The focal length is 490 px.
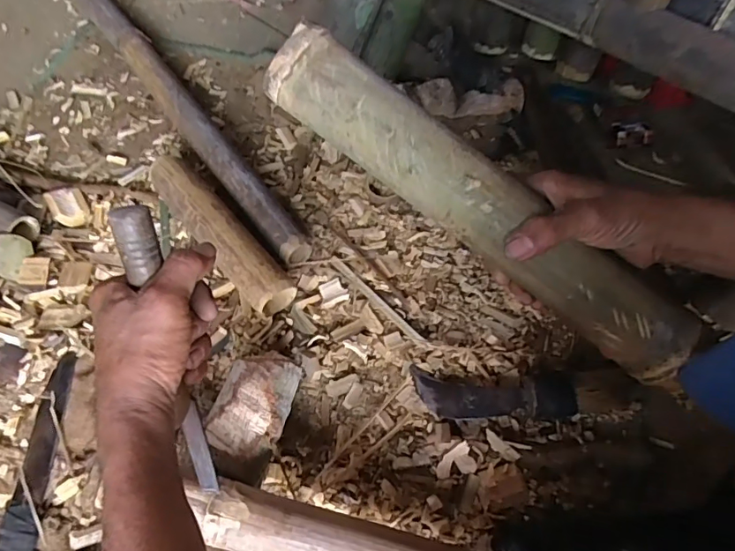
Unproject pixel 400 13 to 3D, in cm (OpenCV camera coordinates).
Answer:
(4.5, -38.2, 74.6)

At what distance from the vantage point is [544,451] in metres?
0.541

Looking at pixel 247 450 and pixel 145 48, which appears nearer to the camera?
pixel 247 450

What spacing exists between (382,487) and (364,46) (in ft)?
2.015

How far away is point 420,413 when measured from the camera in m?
0.554

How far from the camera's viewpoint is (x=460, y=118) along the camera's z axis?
2.528 feet

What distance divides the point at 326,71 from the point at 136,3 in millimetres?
711

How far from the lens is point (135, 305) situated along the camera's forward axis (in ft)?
0.962

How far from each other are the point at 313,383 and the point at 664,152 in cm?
64.9

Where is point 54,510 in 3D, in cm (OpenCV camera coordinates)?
(-31.5, 23.7, 46.2)

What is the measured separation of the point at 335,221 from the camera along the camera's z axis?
682mm

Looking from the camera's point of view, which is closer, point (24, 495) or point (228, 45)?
point (24, 495)

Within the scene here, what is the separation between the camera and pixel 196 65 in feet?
2.653

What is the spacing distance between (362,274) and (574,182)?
305 millimetres

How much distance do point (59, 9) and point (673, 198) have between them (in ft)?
3.203

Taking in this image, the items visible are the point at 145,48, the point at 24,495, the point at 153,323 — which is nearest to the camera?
the point at 153,323

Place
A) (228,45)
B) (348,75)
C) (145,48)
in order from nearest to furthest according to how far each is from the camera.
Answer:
(348,75) → (145,48) → (228,45)

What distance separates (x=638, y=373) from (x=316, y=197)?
453 mm

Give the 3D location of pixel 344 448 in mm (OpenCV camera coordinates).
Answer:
(-26, 188, 521)

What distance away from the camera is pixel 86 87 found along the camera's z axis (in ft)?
2.486

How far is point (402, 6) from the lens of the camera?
0.742m

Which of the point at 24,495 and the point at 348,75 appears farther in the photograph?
the point at 24,495

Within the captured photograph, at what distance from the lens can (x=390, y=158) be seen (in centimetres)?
38.3
